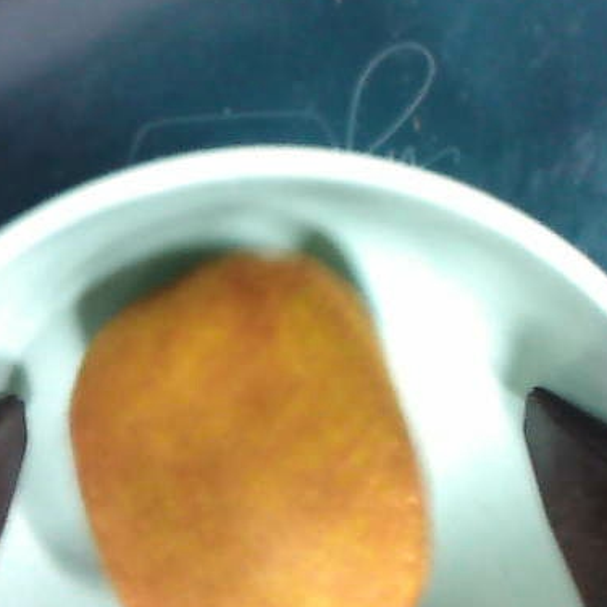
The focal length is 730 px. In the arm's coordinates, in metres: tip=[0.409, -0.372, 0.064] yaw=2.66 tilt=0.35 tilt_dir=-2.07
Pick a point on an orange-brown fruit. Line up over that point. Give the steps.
Orange-brown fruit: at (242, 468)
Where the gripper would land: (284, 412)
Offset right in the picture ≈ -0.006 m
Offset up in the picture ≈ -0.003 m
Picture right, in the arm's axes = (cos(yaw), sin(yaw)) = (cos(2.66), sin(2.66)) = (-0.886, 0.463)
Picture up, in the arm's axes = (-sin(yaw), cos(yaw)) = (-0.463, -0.886)
Move = offset right × picture right + offset up × picture up = -0.006 × (-0.886, 0.463) + (-0.003) × (-0.463, -0.886) = (0.007, 0.000) m
Goal = tip + move = (0.409, -0.372) + (0.007, 0.000) = (0.416, -0.372) m
Distance to move = √(0.007² + 0.000²) = 0.007 m
Lined up to begin with (within 0.02 m)? 0.007 < 0.02, so yes
